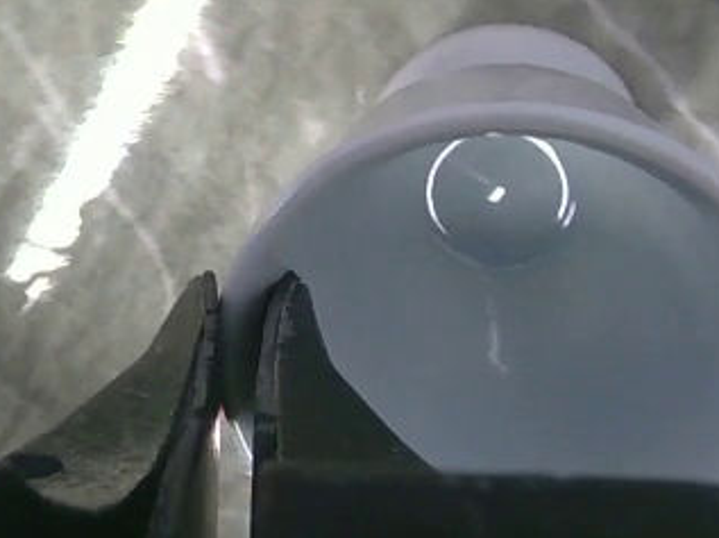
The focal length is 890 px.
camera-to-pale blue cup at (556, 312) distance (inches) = 7
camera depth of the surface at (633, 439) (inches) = 6
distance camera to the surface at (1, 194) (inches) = 9
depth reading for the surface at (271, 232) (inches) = 5
